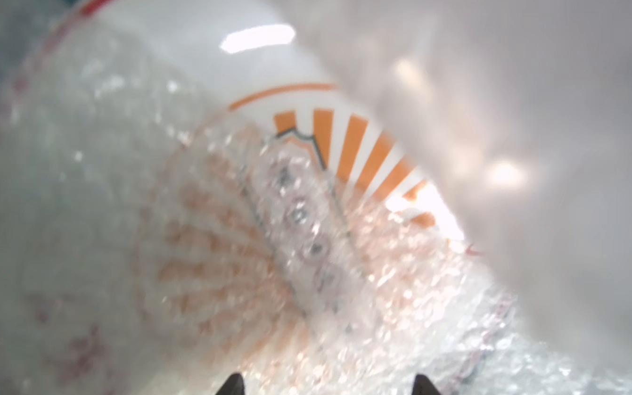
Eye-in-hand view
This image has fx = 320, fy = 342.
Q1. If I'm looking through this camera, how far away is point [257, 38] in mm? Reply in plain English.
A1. It's 87mm away.

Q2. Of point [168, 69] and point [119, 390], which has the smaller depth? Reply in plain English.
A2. The closer one is point [168, 69].

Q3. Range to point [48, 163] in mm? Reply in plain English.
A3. Maybe 81mm.

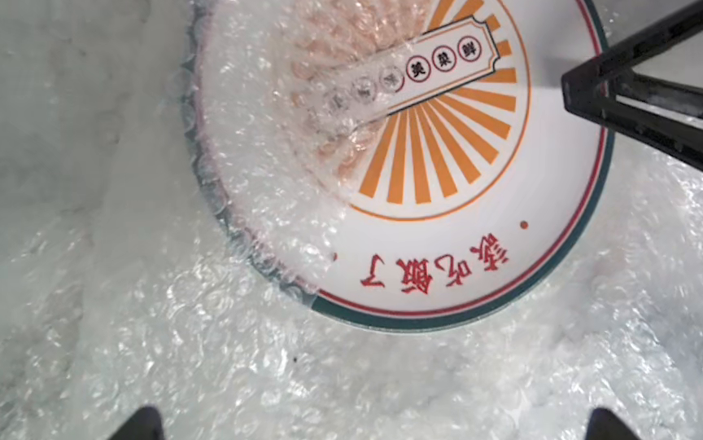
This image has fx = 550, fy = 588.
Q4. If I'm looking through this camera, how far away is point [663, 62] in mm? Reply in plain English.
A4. It's 220mm away.

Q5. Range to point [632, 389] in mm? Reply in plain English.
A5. Maybe 280mm.

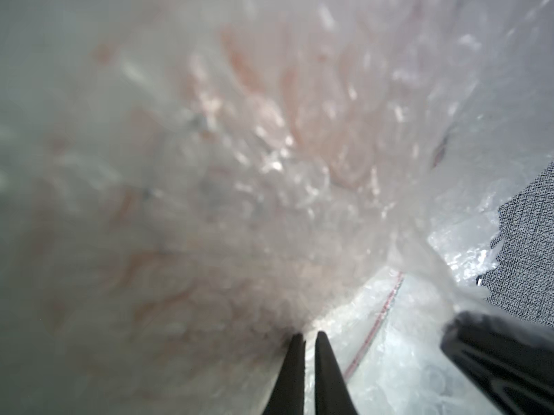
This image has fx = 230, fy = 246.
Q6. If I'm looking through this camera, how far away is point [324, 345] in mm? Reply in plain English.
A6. It's 81mm away.

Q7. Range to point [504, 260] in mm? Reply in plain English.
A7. Maybe 520mm.

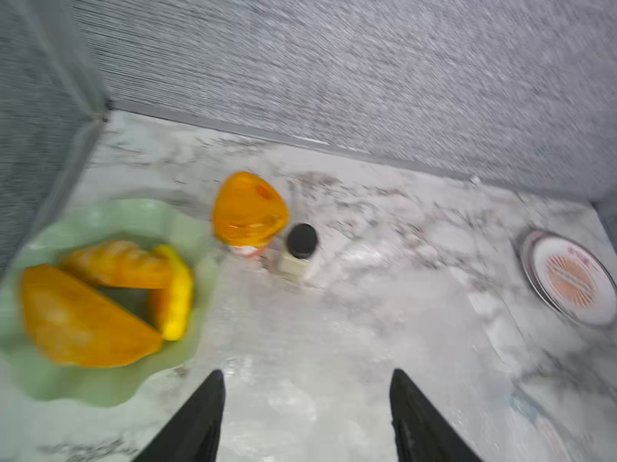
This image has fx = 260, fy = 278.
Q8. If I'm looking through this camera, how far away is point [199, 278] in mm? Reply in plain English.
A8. It's 339mm away.

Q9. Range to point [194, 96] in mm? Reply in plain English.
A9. Maybe 514mm.

